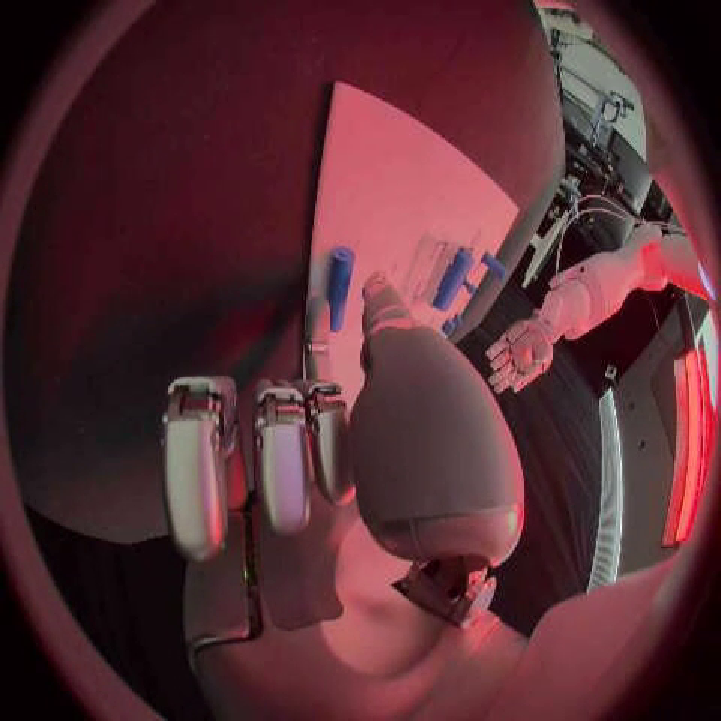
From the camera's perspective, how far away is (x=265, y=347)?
0.464ft

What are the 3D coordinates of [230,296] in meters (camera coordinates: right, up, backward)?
(-0.071, 0.028, -0.102)

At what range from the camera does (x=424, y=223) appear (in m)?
0.16

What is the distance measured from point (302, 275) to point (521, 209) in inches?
17.83

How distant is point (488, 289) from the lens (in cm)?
48.5

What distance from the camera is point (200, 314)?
9.4 centimetres

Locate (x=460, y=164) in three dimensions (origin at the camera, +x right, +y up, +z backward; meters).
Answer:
(0.095, 0.141, -0.138)

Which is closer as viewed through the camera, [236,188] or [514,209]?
[236,188]

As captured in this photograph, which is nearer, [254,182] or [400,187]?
[254,182]

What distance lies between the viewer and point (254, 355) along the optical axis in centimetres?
13.8

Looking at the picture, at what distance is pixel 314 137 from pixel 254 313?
0.09 metres

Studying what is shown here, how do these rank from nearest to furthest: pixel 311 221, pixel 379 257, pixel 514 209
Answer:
pixel 311 221
pixel 379 257
pixel 514 209

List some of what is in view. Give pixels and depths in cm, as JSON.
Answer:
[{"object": "blue cylinder", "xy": [341, 287], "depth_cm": 13.3}]

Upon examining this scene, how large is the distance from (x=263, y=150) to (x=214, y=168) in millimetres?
23

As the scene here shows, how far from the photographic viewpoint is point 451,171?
13.9 centimetres

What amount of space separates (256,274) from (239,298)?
0.60 inches

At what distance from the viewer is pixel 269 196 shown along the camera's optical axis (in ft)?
0.27

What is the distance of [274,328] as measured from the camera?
5.40 inches
